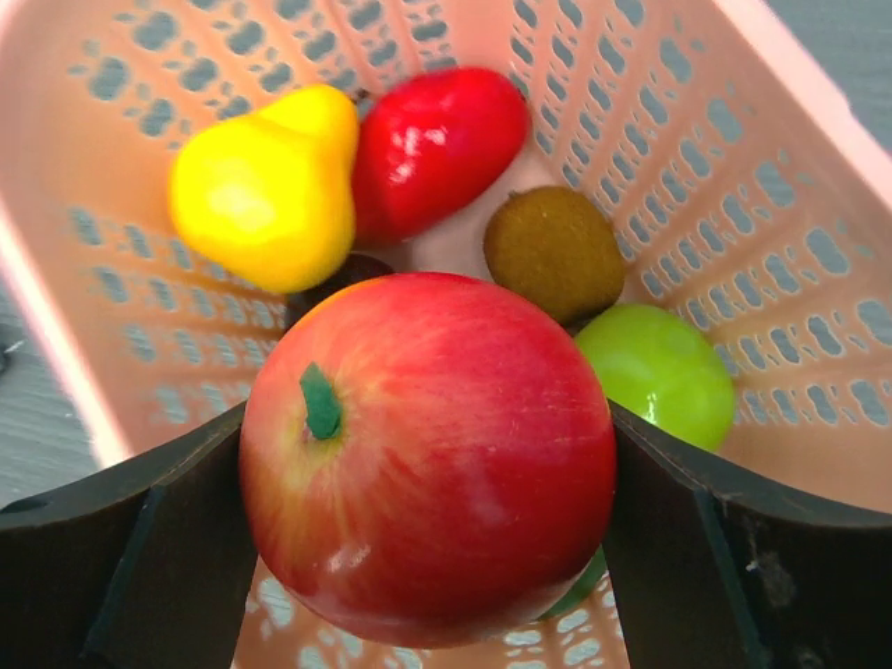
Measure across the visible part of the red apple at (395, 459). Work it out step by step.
Actual size ≈ 7.3 cm
Endpoints: (240, 459), (615, 459)
Size in the image = 615 − 240 = 375 px
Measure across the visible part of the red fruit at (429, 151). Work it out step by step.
Actual size ≈ 5.9 cm
Endpoints: (393, 88), (462, 207)
Size in the image = √((462 − 393)² + (207 − 88)²) = 138 px
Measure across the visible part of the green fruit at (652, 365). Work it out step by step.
Actual size ≈ 6.3 cm
Endpoints: (578, 331), (734, 403)
Size in the image = √((734 − 578)² + (403 − 331)²) = 172 px
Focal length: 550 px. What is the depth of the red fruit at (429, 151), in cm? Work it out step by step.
Distance = focal length × actual size / size in the image = 550 × 5.9 / 138 = 23.5 cm
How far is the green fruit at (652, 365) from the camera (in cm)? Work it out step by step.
Distance = focal length × actual size / size in the image = 550 × 6.3 / 172 = 20.1 cm
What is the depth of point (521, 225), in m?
0.25
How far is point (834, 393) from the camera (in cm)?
16.2
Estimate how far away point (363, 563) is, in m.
0.09
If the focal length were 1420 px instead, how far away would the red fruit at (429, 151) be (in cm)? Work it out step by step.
Distance = focal length × actual size / size in the image = 1420 × 5.9 / 138 = 60.7 cm
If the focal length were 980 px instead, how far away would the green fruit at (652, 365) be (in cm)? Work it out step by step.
Distance = focal length × actual size / size in the image = 980 × 6.3 / 172 = 35.9 cm
